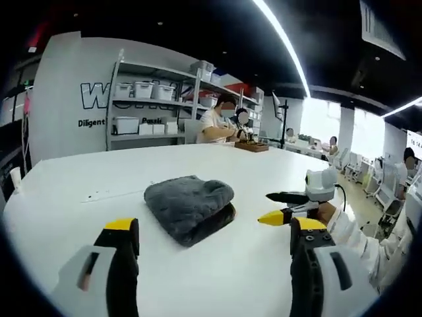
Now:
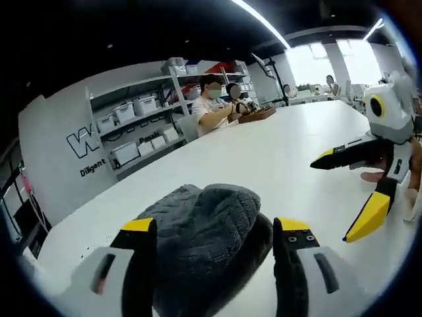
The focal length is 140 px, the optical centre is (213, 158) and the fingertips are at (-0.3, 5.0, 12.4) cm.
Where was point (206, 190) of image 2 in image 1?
[212, 180]
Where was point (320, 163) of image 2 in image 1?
[271, 196]
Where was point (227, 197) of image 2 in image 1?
[222, 187]
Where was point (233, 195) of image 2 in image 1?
[225, 187]
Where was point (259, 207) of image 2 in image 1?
[232, 198]
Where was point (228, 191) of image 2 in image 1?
[223, 185]
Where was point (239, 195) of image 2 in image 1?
[227, 188]
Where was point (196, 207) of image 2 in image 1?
[203, 187]
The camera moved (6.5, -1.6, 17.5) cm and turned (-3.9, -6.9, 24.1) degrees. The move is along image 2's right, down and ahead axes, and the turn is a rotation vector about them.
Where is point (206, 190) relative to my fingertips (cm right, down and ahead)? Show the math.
Match in image 1: (212, 180)
Lens distortion: small
Corrected for the turn = (212, 180) rotated by (3.9, 6.9, -24.1) degrees = (236, 166)
Disparity in x = 236 − 206 = 30 px
Pixels from centre = 236 − 213 = 23 px
Depth = (focal length × move right − pixels from centre × move ahead) / disparity = (140 × 6.5 − 23 × 17.5) / 30 = (910 − 402.5) / 30 = 507.5 / 30 = 16.9 cm
Right of the camera = (x − centre x) × depth / focal length = (206 − 213) × 16.9 / 140 = -0.8 cm
Down from the camera = (y − centre y) × depth / focal length = (190 − 158) × 16.9 / 140 = 3.9 cm
From the fingertips = (right, down, depth) − fingertips = (-0.8, 3.9, 16.9) − (-0.3, 5.0, 12.4) = (-0.5, -1.1, 4.5) cm
Between the fingers? no
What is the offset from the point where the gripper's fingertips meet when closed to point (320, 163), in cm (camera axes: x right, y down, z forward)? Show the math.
Match in image 1: (271, 196)
Lens distortion: too large to triangulate
Depth ≈ 17.6 cm
Right of the camera ≈ 17.1 cm
Down from the camera ≈ 0.8 cm
From the fingertips = (right, down, depth) − fingertips = (17.1, 0.8, 17.6) − (-0.3, 5.0, 12.4) = (17.4, -4.2, 5.2) cm
Between the fingers? no
